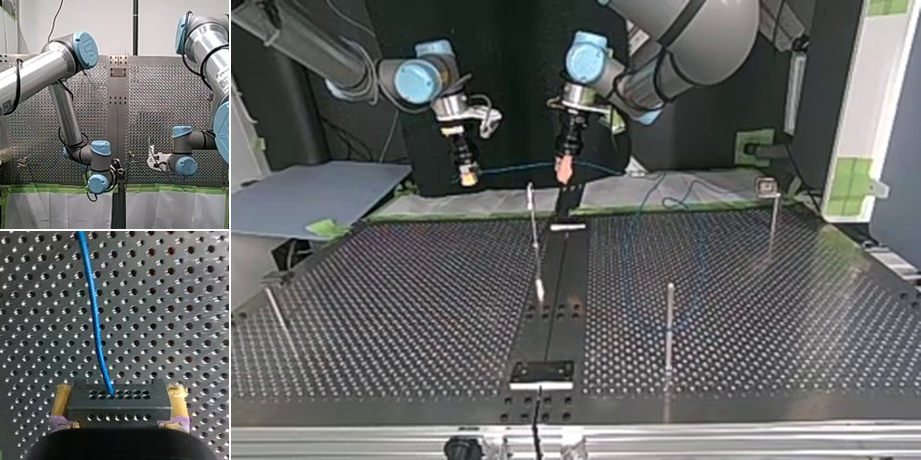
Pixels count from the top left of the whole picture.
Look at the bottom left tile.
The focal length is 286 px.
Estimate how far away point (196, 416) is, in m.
0.35
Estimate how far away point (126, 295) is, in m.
0.32
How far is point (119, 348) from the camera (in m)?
0.34
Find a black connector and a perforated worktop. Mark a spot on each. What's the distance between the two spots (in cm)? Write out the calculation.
Black connector: pixel (118, 410), depth: about 11.6 cm
Perforated worktop: pixel (222, 327), depth: about 31.7 cm
Difference in the image plane: about 12.7 cm
Depth difference = 31.7 - 11.6 = 20.1 cm
Straight-line distance = sqrt(difference in the image plane^2 + depth difference^2) = sqrt(12.7^2 + 20.1^2) = 23.8 cm
